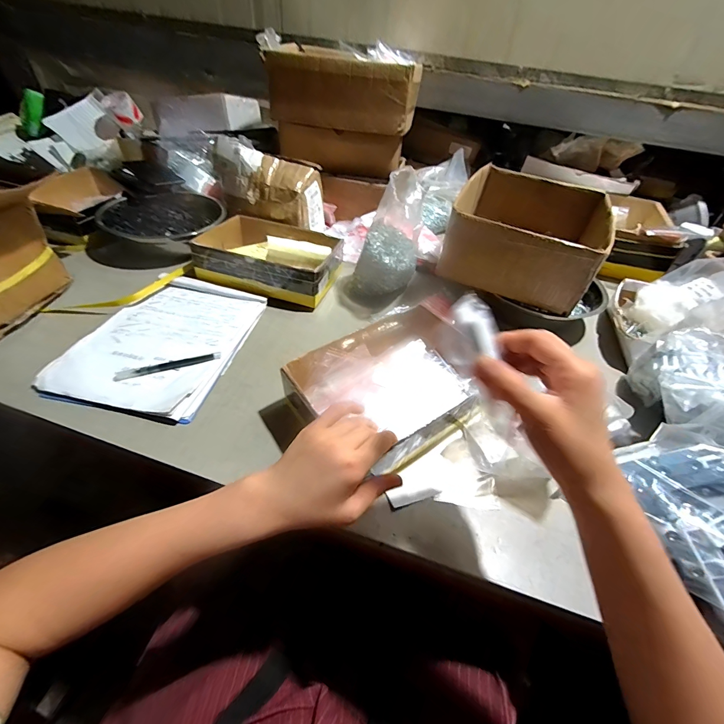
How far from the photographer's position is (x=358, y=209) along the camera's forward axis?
35.03 inches

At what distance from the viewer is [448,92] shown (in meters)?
0.888

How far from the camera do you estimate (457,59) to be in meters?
0.818

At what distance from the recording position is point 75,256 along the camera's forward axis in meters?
0.706

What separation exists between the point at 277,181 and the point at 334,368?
44.7 centimetres

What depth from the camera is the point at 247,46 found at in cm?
93.2

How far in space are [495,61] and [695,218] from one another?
2.046 ft

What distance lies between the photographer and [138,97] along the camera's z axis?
1072 millimetres

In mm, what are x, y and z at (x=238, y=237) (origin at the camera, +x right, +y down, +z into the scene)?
(-261, -265, 749)

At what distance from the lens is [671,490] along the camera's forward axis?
38.2 cm

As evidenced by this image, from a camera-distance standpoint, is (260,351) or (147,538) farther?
(260,351)

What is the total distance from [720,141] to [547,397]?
1.024 m

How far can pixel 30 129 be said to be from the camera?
1.056 metres

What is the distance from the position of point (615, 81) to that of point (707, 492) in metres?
0.870

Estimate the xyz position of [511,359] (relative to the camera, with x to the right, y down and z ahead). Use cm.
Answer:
(13.7, -0.2, 32.4)

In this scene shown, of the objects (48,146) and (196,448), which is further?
(48,146)

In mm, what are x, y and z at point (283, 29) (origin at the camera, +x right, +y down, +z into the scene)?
(-198, -834, 885)

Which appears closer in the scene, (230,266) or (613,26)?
(230,266)

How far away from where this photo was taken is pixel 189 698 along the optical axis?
37.2 cm

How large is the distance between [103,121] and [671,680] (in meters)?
1.632

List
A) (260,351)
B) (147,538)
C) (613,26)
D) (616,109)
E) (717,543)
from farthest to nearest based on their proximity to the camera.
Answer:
1. (616,109)
2. (613,26)
3. (260,351)
4. (717,543)
5. (147,538)

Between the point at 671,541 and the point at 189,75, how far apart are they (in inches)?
57.31

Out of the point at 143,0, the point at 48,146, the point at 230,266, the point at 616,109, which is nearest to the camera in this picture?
the point at 230,266
